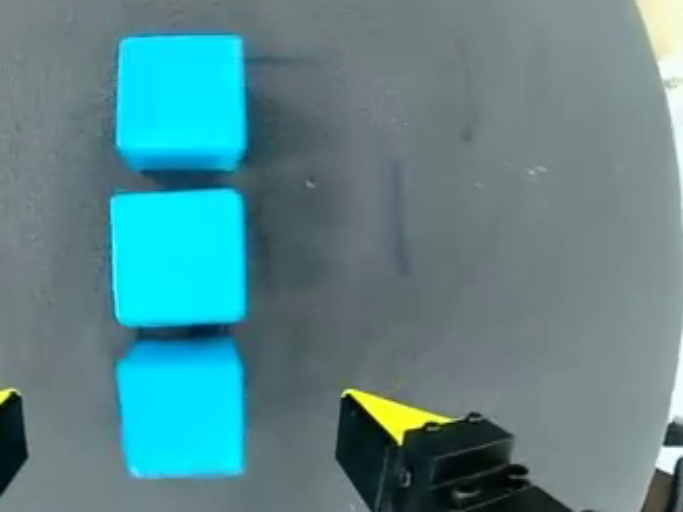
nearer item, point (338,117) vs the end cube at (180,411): The end cube at (180,411).
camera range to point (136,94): 3.5 in.
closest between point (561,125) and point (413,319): Point (413,319).
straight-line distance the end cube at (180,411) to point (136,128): 2.7 in.
